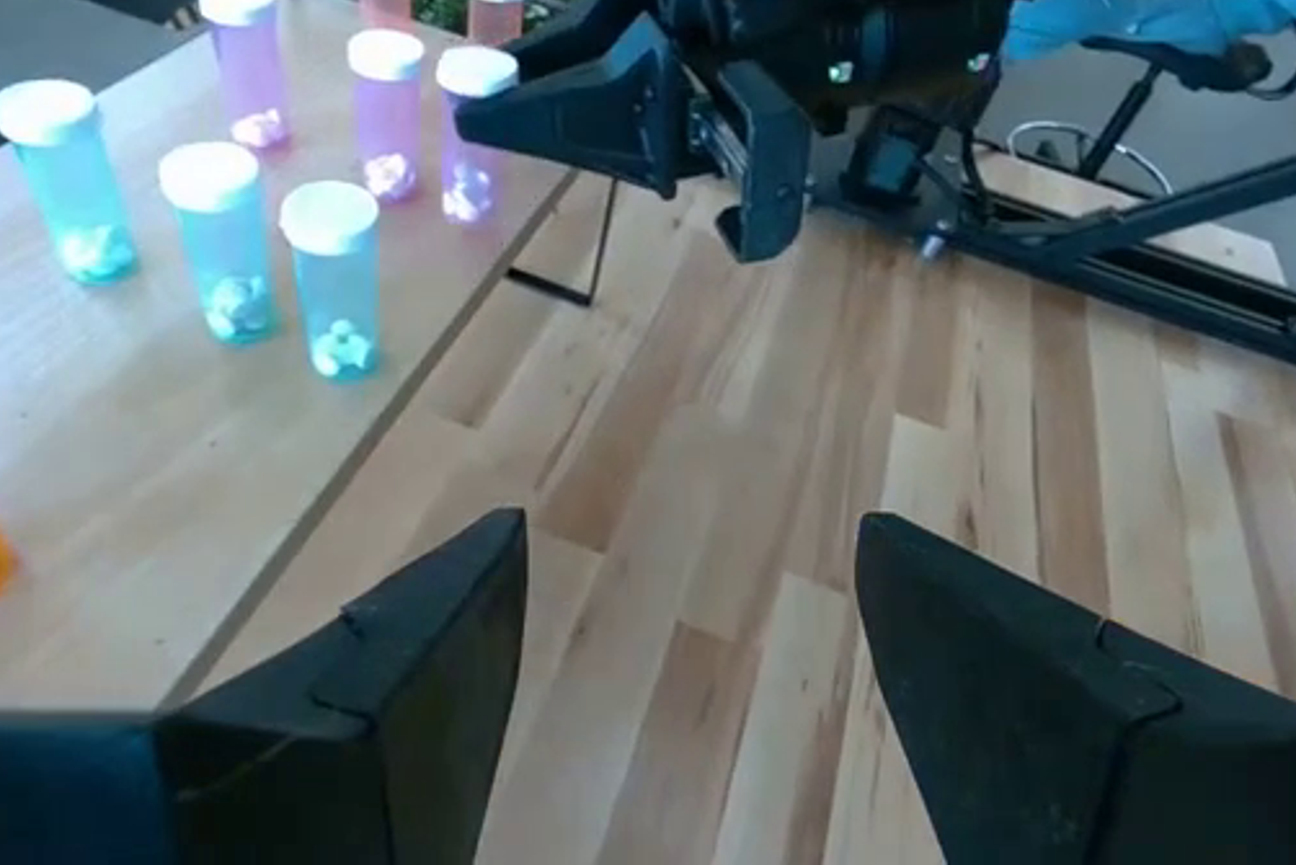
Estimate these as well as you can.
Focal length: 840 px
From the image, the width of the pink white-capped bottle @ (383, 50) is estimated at 2.4 centimeters.
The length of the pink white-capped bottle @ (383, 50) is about 6.6 centimeters.
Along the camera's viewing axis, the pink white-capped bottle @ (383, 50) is 30.6 centimeters out.
